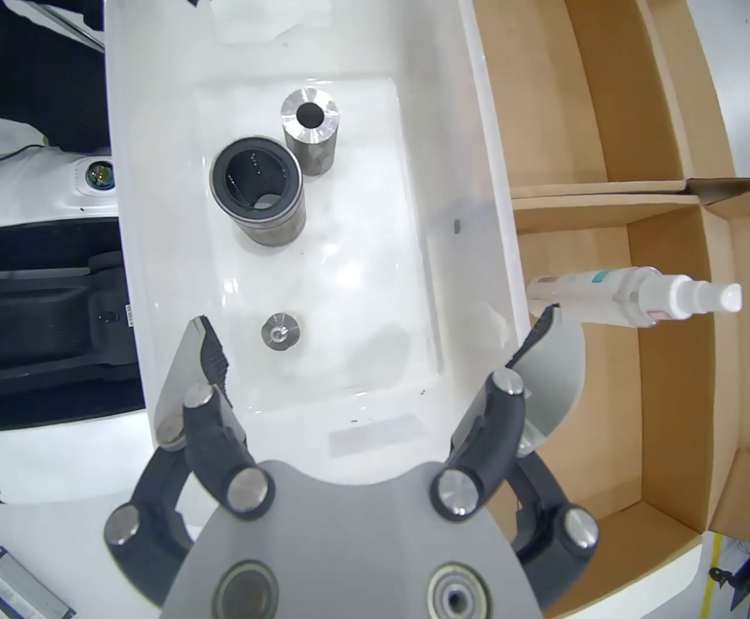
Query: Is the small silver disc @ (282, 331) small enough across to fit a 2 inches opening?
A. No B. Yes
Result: B
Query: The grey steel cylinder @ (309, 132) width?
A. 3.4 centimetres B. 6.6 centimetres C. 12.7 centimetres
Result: A
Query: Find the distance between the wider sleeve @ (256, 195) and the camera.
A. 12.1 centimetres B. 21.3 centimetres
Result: B
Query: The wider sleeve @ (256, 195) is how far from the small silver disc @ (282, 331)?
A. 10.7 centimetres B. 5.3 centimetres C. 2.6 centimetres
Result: A
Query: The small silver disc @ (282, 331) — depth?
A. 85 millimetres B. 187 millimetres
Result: B
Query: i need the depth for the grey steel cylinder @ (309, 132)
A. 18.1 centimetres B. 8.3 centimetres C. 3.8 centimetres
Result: A
